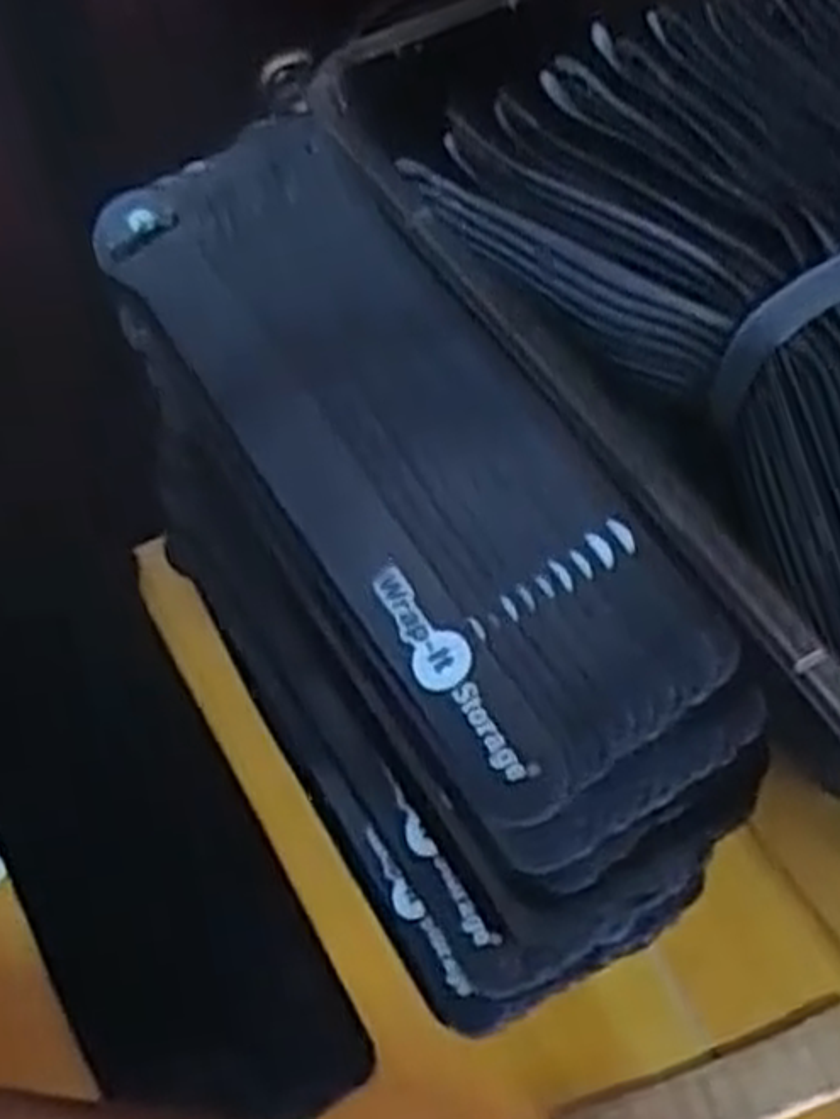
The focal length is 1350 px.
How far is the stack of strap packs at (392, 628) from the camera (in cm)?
36.9
